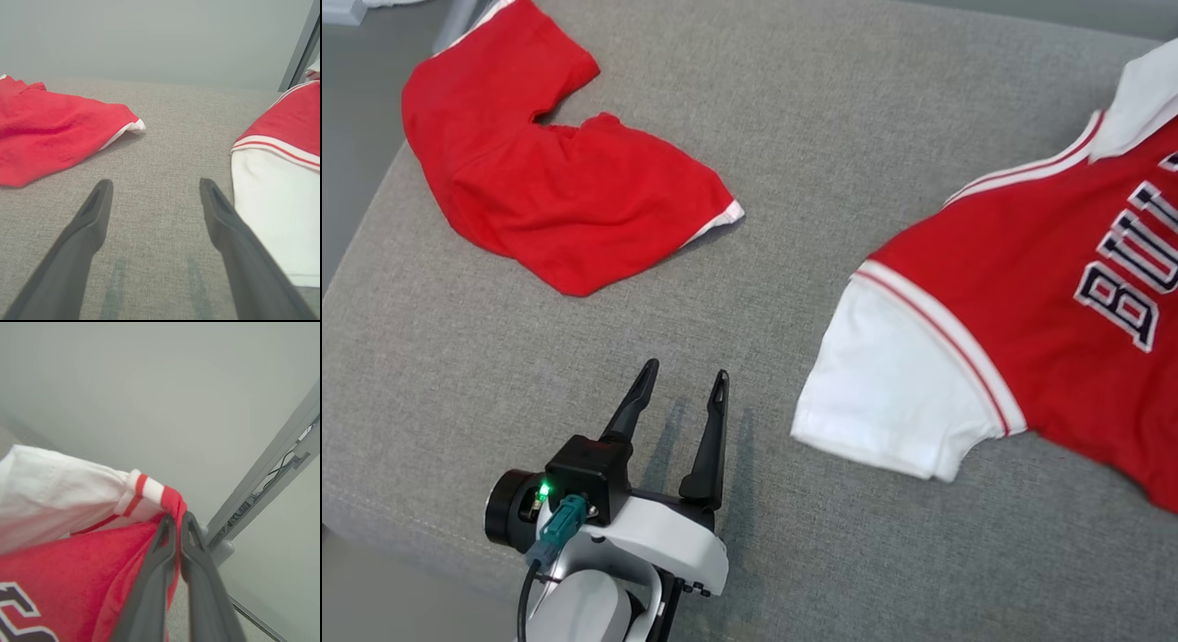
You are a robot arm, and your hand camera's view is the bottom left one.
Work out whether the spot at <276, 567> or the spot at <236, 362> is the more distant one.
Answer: spot at <276, 567>
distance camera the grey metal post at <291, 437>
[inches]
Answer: 13.8
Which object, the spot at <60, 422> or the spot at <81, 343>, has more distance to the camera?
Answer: spot at <60, 422>
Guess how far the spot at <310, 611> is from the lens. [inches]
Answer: 16.9
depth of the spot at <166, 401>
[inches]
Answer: 17.8
